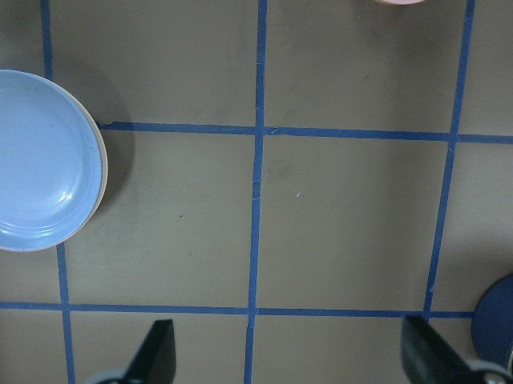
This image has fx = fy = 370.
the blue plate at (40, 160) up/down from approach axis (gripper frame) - Up by 0.064m.
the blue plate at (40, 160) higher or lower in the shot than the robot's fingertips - Higher.
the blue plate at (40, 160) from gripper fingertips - 0.406m.
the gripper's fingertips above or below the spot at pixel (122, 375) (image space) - Above.
